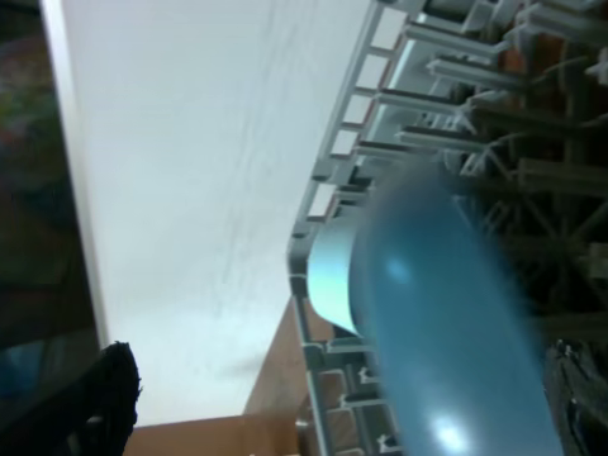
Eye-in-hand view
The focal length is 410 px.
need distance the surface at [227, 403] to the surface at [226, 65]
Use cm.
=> about 107.2 cm
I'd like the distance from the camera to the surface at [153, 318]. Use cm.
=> about 84.7 cm
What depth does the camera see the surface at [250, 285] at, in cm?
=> about 81.7 cm
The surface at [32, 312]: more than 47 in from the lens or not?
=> no
